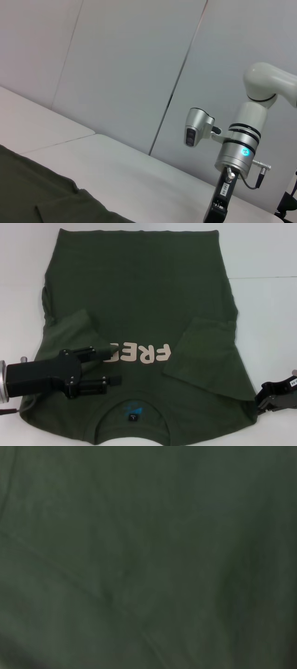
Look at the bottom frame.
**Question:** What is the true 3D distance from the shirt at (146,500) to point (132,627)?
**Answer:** 0.057 m

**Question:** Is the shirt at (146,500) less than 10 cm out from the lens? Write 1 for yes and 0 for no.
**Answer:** 0

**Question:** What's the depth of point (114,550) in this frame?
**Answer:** Somewhere near 0.227 m.

